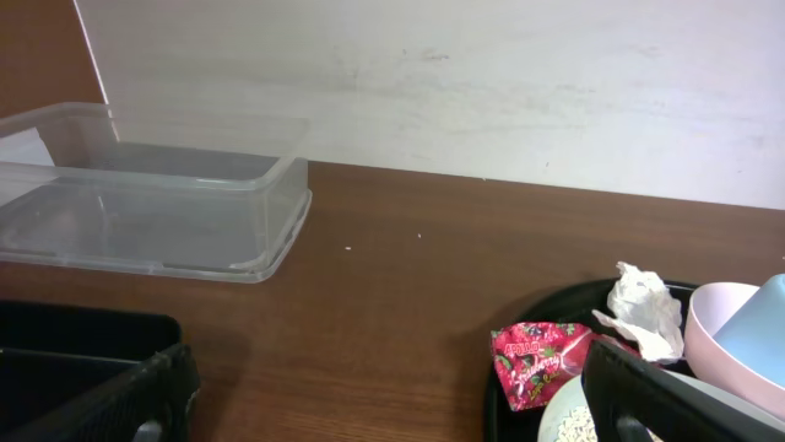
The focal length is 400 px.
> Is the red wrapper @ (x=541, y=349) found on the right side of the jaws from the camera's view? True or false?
True.
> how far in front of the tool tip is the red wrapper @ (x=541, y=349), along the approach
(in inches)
Approximately 6.2 in.
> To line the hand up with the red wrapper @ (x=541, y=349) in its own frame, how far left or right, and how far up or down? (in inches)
4.4 in to the right, 5.7 in down.
